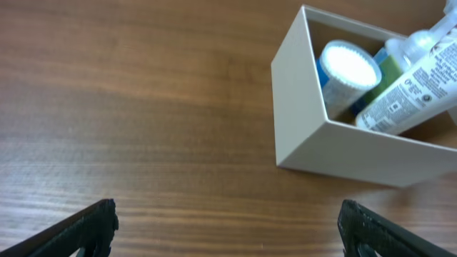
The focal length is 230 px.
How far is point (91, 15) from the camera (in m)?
0.341
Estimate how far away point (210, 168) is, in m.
0.259
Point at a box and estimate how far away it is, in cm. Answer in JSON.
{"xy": [325, 147], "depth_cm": 23.3}
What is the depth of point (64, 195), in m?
0.211
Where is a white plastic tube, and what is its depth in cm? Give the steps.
Location: (421, 95)
Edge pixels: (404, 73), (439, 112)
Apparent size = sqrt((439 - 404)^2 + (112 - 73)^2) = 52 px
True size ≈ 5.3 cm
Depth = focal length * true size / apparent size = 230 * 5.3 / 52 = 23.4 cm
